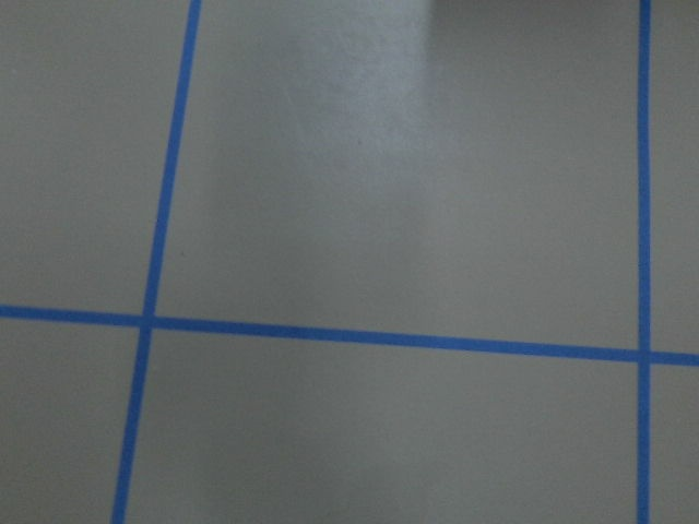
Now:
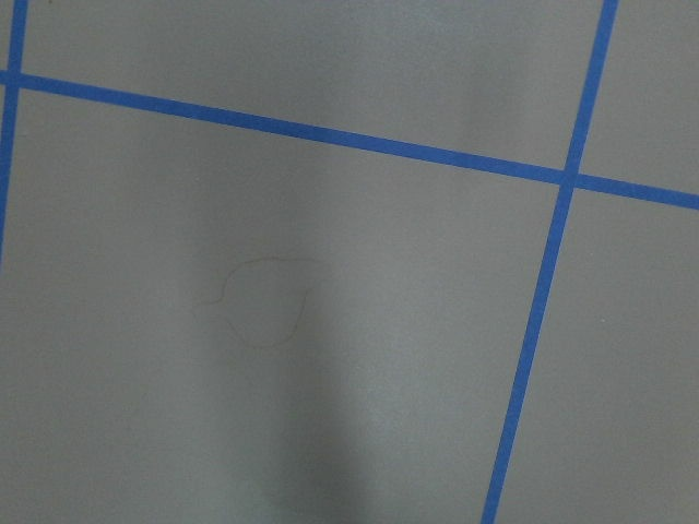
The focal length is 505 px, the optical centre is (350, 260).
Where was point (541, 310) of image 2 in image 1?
[647, 480]
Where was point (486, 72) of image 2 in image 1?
[557, 276]
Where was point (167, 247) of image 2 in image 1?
[294, 462]
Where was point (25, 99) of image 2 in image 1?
[158, 339]
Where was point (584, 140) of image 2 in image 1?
[649, 322]
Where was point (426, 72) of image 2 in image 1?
[508, 281]
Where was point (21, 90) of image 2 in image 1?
[153, 330]
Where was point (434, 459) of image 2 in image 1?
out of view
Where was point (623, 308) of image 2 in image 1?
out of view
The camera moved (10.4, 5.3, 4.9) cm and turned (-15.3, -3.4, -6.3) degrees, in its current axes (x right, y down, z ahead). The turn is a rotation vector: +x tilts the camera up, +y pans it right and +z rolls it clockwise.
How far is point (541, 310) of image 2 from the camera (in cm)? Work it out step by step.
In image 1: (647, 480)
Lens distortion: small
With the camera's turn undone = (647, 480) rotated by (15.3, 3.4, 6.3) degrees = (644, 368)
Shift in x = 644 - 541 = 103 px
Pixels from centre = 644 - 350 = 294 px
Depth = (focal length * move right - pixels from centre * move ahead) / shift = (505 * 10.4 - 294 * 4.9) / 103 = (5252 - 1440.6) / 103 = 3811.4 / 103 = 37.0 cm
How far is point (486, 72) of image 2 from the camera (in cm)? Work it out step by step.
In image 1: (557, 276)
Lens distortion: small
With the camera's turn undone = (557, 276) rotated by (15.3, 3.4, 6.3) degrees = (602, 164)
Shift in x = 602 - 486 = 116 px
Pixels from centre = 602 - 350 = 252 px
Depth = (focal length * move right - pixels from centre * move ahead) / shift = (505 * 10.4 - 252 * 4.9) / 116 = (5252 - 1234.8) / 116 = 4017.2 / 116 = 34.6 cm
